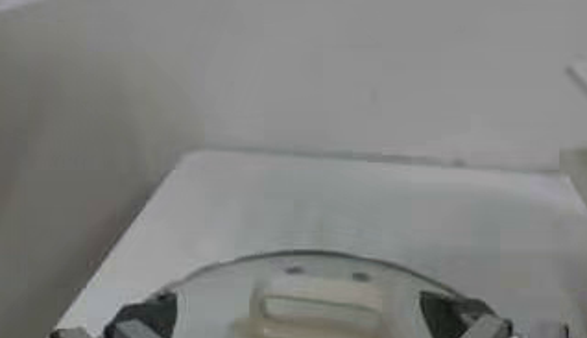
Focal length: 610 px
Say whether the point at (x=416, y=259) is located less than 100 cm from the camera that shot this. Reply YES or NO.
YES
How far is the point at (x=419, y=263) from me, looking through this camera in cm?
about 52.1 cm
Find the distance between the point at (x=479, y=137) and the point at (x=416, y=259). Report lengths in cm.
about 22.8 cm
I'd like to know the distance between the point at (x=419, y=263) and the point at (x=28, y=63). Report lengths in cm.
about 52.6 cm
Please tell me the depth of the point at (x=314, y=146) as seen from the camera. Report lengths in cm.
about 72.6 cm
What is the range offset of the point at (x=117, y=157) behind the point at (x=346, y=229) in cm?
about 20.0 cm
